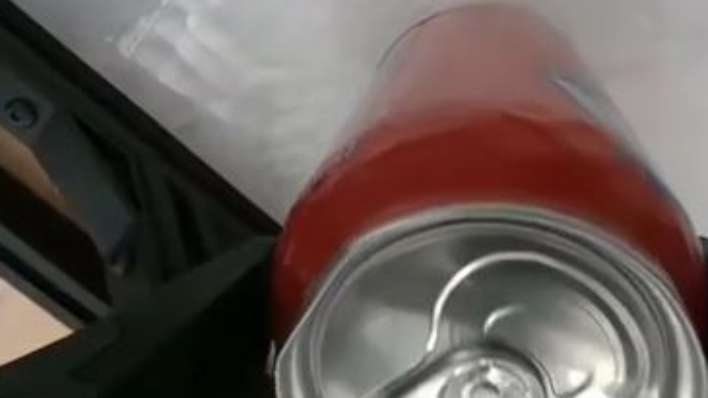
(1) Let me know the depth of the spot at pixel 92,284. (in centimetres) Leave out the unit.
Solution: 21.9
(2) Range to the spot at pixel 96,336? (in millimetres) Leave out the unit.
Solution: 73
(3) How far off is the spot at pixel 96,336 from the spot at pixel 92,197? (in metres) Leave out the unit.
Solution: 0.117
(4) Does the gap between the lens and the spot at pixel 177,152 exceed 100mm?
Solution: Yes.
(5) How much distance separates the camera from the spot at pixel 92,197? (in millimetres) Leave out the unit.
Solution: 180
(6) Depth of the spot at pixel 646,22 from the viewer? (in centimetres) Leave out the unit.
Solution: 16.8
